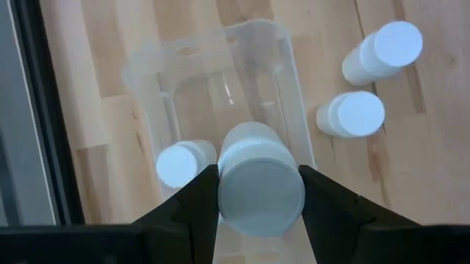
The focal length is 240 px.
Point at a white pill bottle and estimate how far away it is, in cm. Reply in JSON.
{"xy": [261, 186], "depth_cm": 9.2}
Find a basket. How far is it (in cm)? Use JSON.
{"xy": [213, 40], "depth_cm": 26.8}
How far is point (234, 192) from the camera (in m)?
0.093
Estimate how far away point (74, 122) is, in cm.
28.7
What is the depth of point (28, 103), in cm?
28.9
